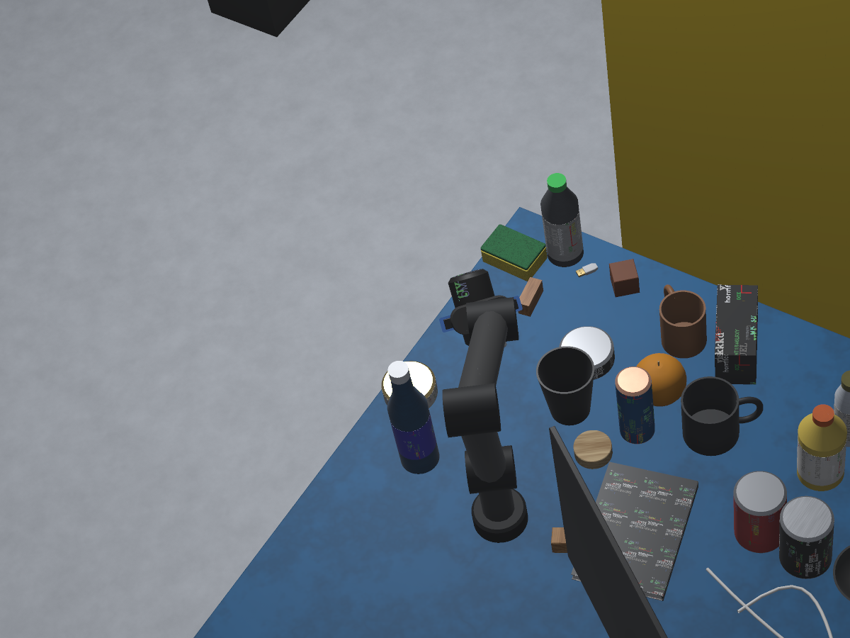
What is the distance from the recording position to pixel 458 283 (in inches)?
114.89

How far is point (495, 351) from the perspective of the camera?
2.580 metres

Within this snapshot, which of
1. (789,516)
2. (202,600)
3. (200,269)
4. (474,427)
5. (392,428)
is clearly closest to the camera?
(474,427)

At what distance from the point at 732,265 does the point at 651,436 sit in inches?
29.88

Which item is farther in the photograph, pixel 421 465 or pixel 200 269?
pixel 200 269

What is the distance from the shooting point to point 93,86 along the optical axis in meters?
4.496

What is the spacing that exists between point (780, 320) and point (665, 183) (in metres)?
0.561

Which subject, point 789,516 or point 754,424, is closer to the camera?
point 789,516

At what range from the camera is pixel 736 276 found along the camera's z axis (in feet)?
11.762

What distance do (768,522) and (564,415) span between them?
375mm

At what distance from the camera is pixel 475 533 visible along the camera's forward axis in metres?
2.845

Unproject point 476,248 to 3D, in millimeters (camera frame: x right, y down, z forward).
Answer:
(108, -148, 4043)

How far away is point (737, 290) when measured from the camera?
9.697ft

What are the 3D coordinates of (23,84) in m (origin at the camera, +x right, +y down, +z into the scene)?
(-0.946, -0.551, 4.533)

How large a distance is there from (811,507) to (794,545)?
58mm

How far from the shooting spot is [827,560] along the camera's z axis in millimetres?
2704

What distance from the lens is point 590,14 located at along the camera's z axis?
4.419 metres

